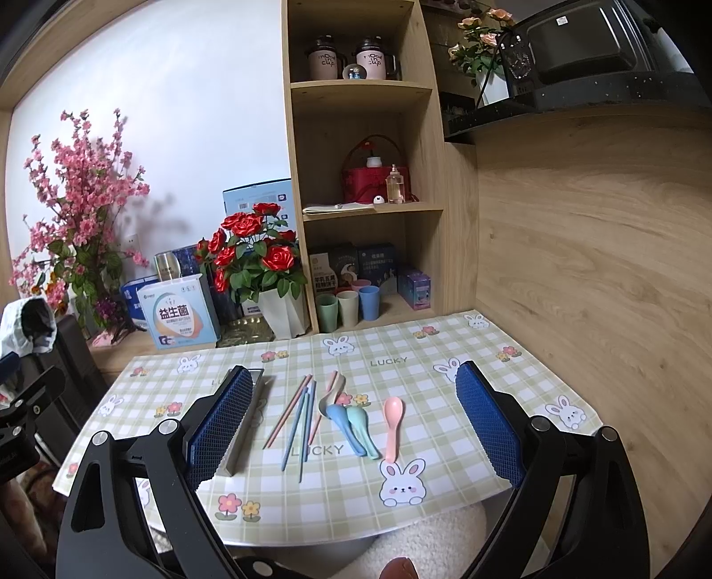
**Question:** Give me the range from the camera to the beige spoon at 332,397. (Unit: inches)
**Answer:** 22.2 in

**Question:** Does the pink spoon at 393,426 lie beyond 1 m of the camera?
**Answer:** No

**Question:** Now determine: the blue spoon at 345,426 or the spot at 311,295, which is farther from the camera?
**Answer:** The spot at 311,295

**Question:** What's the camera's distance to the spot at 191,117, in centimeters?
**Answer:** 81.8 cm

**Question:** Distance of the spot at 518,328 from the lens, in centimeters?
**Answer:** 66.1 cm

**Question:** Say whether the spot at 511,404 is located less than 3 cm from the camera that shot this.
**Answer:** No

